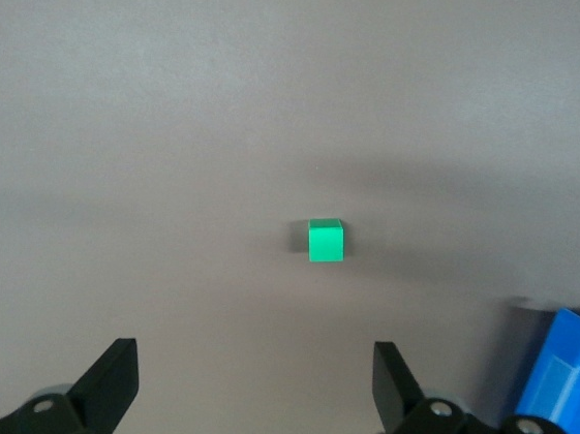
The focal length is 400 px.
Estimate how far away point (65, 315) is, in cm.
46.5
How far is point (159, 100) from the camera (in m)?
0.402
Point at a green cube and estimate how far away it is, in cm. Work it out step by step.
Position in the image: (327, 240)
Edges: (326, 218), (326, 261)
Span in the image = 261 - 218 = 43 px
Real span ≈ 4.4 cm
Distance = focal length × real span / span in the image = 400 × 4.4 / 43 = 40.9 cm
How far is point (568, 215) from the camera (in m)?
0.416
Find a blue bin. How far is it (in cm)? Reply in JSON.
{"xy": [568, 377], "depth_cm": 39.7}
